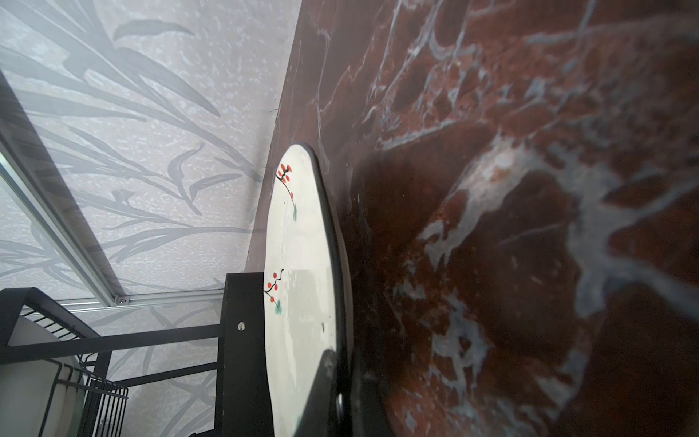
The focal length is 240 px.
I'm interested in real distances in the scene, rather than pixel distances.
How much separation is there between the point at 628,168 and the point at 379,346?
0.115 m

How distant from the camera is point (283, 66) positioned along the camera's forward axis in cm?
38.4

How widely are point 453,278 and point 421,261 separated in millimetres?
17

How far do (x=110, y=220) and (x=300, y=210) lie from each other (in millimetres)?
652

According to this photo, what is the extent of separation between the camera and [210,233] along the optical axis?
2.237 feet

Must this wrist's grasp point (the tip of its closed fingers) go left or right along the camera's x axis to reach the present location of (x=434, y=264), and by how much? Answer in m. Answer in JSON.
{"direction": "right", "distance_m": 0.038}

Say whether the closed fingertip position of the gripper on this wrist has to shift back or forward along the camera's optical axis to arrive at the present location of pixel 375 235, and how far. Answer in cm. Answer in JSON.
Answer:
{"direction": "forward", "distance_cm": 4.5}

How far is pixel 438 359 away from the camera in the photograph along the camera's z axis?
9.7 cm

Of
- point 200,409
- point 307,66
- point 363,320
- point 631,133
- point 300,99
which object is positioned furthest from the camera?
point 200,409

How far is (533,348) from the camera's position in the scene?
0.069 metres

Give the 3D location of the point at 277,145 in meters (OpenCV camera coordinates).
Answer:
(-0.103, -0.111, 0.394)

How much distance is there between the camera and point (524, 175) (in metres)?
0.073

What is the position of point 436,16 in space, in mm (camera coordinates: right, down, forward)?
(41, -82, 106)

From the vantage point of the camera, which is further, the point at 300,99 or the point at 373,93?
the point at 300,99

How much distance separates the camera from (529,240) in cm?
7.1

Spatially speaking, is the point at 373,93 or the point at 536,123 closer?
the point at 536,123

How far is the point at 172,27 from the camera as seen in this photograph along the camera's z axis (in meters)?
0.324

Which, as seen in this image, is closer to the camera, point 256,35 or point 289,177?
point 289,177

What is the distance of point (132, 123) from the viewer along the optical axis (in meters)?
0.407

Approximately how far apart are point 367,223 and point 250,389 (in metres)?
0.203

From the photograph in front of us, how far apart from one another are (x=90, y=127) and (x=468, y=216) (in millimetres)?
567

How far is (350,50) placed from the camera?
177 millimetres

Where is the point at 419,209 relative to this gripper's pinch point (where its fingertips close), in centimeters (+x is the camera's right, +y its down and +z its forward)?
(3.4, -5.5, 1.6)

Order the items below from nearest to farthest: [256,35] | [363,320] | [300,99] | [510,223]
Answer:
[510,223]
[363,320]
[300,99]
[256,35]

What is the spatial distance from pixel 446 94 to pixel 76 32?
1.517ft

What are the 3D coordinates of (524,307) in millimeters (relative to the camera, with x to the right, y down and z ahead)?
(53, 24, 71)

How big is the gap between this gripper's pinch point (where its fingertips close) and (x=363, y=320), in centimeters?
5.3
